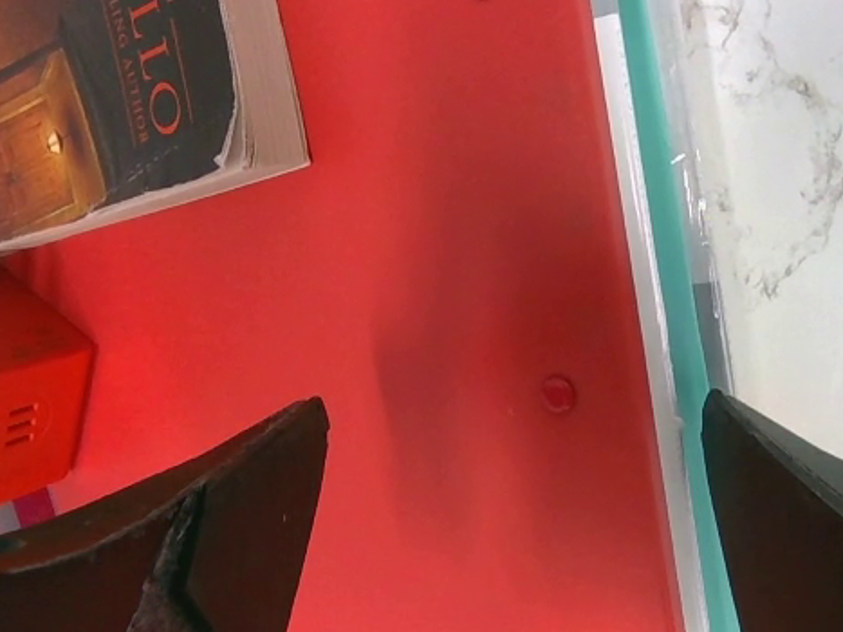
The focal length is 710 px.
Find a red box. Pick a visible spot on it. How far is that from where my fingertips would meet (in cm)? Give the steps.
Where the fingertips would meet: pixel (511, 412), depth: about 14.9 cm
Red box: pixel (9, 392), depth: about 21.5 cm
Ahead = object depth - fingertip depth = 21.5 - 14.9 = 6.6 cm
Right of the fingertips: about -15.5 cm
Down from the fingertips: about 0.3 cm
Distance = sqrt(ahead^2 + right^2 + down^2) = sqrt(6.6^2 + (-15.5)^2 + 0.3^2) = 16.8 cm
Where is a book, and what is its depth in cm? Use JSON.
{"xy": [114, 85], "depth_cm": 17.5}
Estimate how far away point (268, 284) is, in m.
0.191
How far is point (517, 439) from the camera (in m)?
0.164
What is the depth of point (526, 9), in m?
0.138
